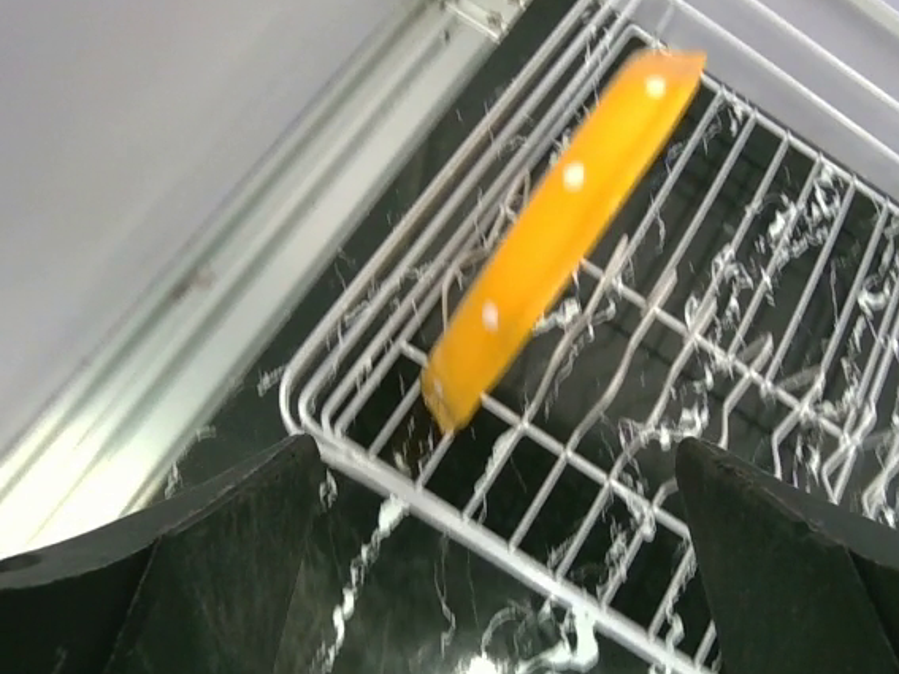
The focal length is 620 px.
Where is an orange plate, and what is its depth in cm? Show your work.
Location: (576, 200)
Opposite edges: (525, 209), (587, 253)
Size in pixels = √((587 - 525)² + (253 - 209)²) = 76 px
True size ≈ 2.5 cm
Depth = focal length · true size / size in pixels = 620 · 2.5 / 76 = 20.4 cm
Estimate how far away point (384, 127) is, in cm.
42.6
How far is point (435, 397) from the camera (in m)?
0.252
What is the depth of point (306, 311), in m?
0.363
